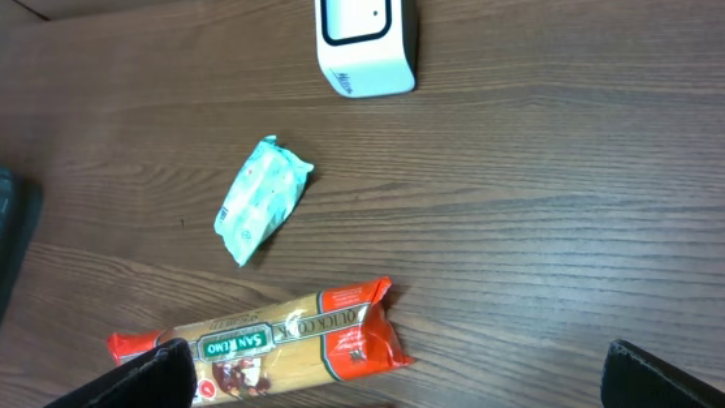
Prompt: If the spaghetti packet seen at <314, 340> slid a bit rightward in the camera's view, would the room between it and the gripper become larger or smaller?
Response: smaller

Prompt: Do you agree or disagree: the gripper isn't to the right of the spaghetti packet seen at <314, 340> in the wrist camera image.
Response: disagree

